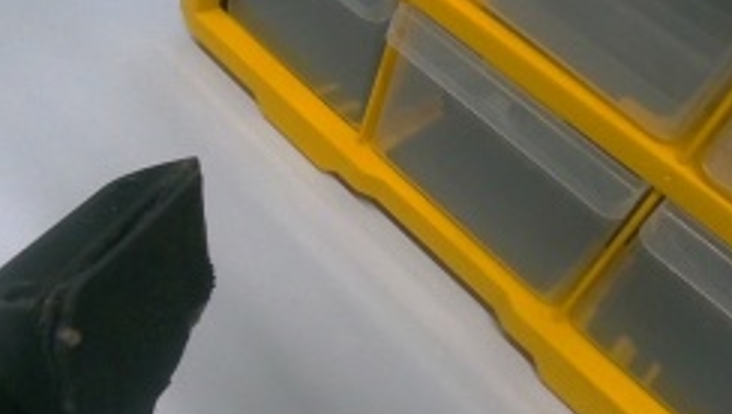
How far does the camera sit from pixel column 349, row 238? 307mm from the camera.
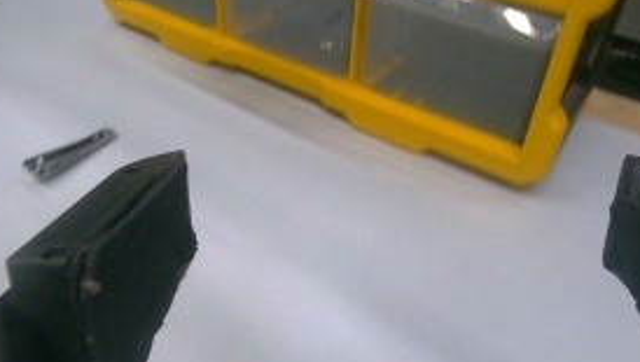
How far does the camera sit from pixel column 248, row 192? 291mm from the camera.
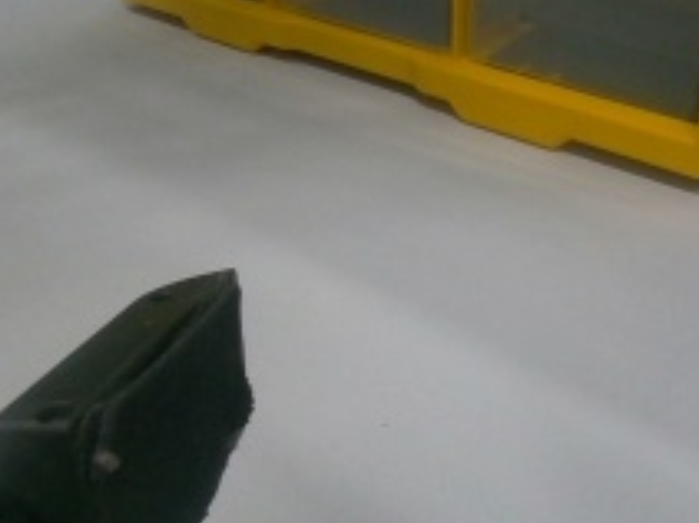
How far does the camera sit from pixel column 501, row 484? 185mm from the camera.
